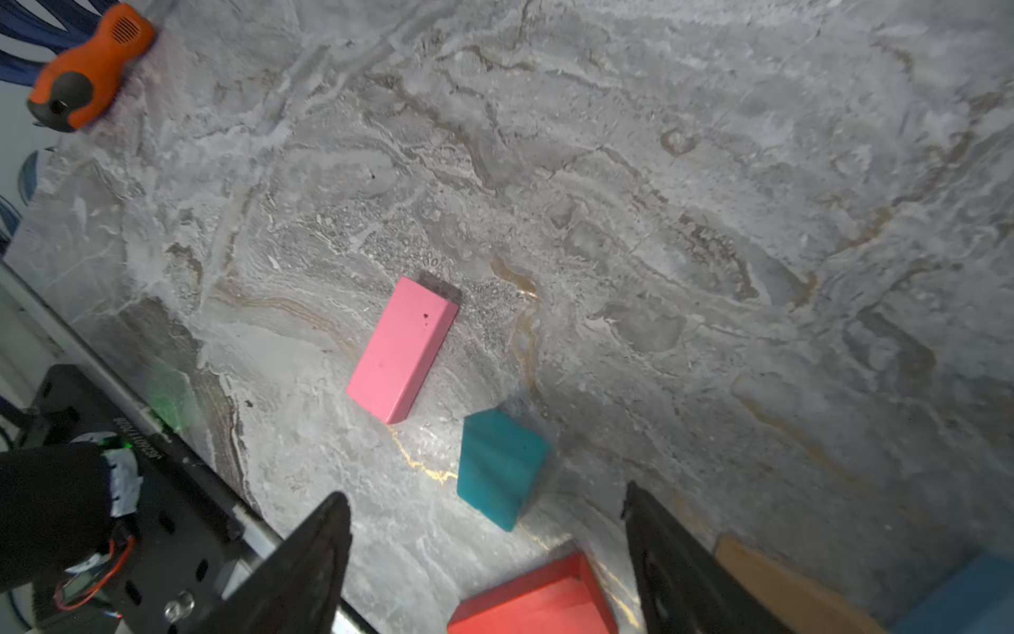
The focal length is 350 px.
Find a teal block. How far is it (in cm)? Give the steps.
Pixel: (505, 452)
Endpoints: (461, 451), (533, 485)
Size in the image = √((533 − 461)² + (485 − 451)²) = 80 px
True size ≈ 3.1 cm
Distance = focal length × true size / size in the image = 350 × 3.1 / 80 = 13.6 cm
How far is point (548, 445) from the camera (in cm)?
15.5
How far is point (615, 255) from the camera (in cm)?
16.2
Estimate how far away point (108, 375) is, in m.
0.244
